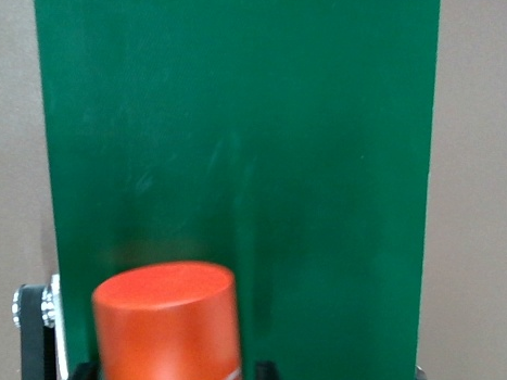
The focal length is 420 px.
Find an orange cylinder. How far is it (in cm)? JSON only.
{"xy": [165, 316], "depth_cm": 12.0}
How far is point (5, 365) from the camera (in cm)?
23.1
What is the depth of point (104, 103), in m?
0.147
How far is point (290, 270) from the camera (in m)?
0.166
